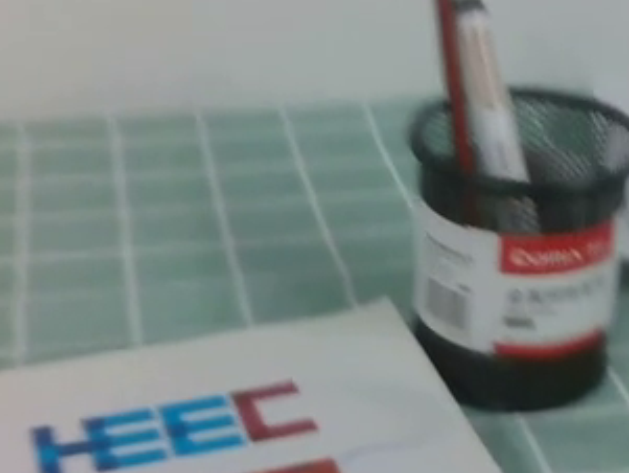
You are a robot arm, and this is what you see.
**Question:** How far from the camera would you say the holder at x=529, y=245 is?
A. 46.7cm
B. 98.3cm
**Answer:** A. 46.7cm

**Question:** How far from the camera would you say the spot at x=360, y=289 is?
A. 58.5cm
B. 115.2cm
**Answer:** A. 58.5cm

**Question:** How far from the camera would you say the spot at x=540, y=103 is?
A. 21.3cm
B. 33.2cm
C. 80.7cm
D. 51.7cm
**Answer:** D. 51.7cm

**Question:** How far from the camera would you say the spot at x=423, y=300 is?
A. 73.7cm
B. 50.9cm
C. 154.5cm
D. 106.7cm
**Answer:** B. 50.9cm

**Question:** How far from the camera would you say the spot at x=441, y=116 is?
A. 50.2cm
B. 14.8cm
C. 27.3cm
**Answer:** A. 50.2cm

**Question:** How far from the camera would you say the spot at x=621, y=204 is?
A. 5.3cm
B. 23.0cm
C. 11.1cm
D. 47.9cm
**Answer:** D. 47.9cm

**Question:** Please report the distance between the lens and the spot at x=285, y=436.
A. 92.8cm
B. 45.9cm
C. 187.7cm
**Answer:** B. 45.9cm

